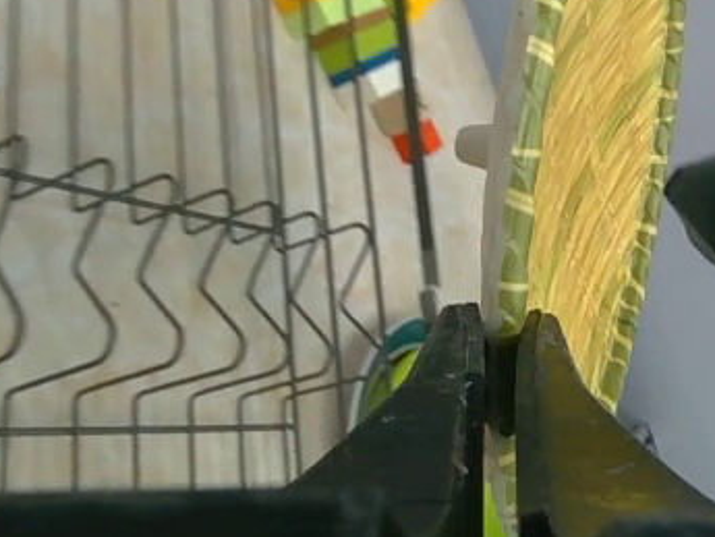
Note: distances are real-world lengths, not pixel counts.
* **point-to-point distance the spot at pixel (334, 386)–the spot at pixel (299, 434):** 44 millimeters
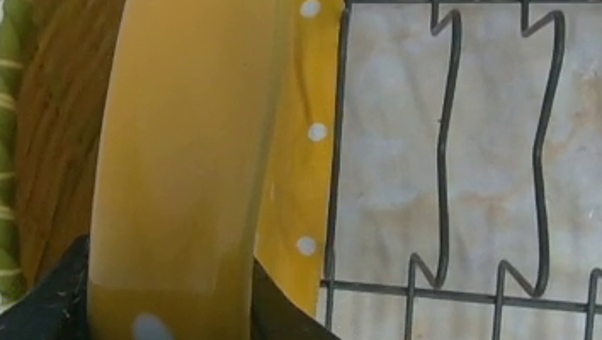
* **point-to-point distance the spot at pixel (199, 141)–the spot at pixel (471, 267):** 233 millimeters
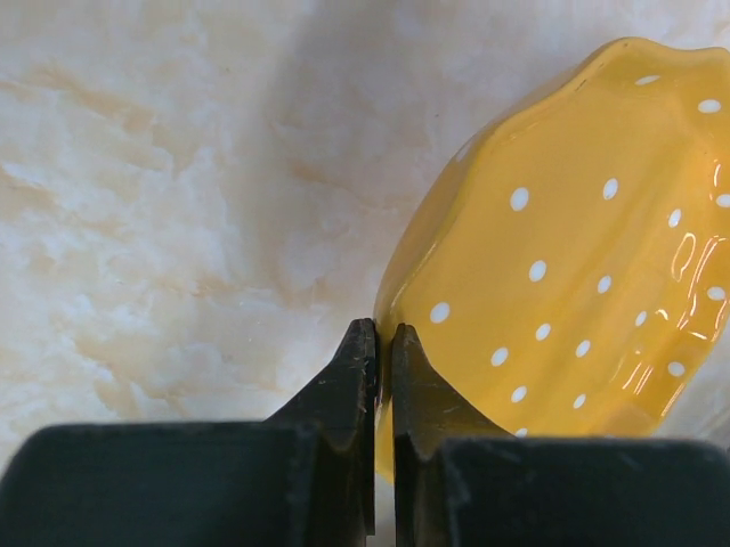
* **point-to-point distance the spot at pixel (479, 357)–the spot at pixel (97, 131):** 191 millimeters
